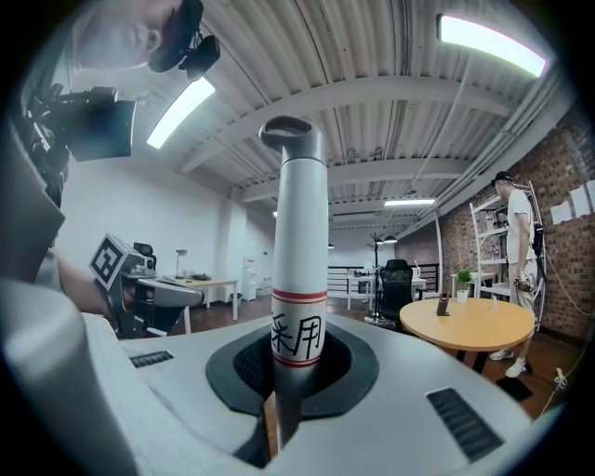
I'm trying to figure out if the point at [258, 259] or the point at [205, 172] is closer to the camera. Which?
point at [205, 172]
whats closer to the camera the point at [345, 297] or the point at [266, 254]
point at [345, 297]
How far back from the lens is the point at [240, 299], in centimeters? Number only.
372
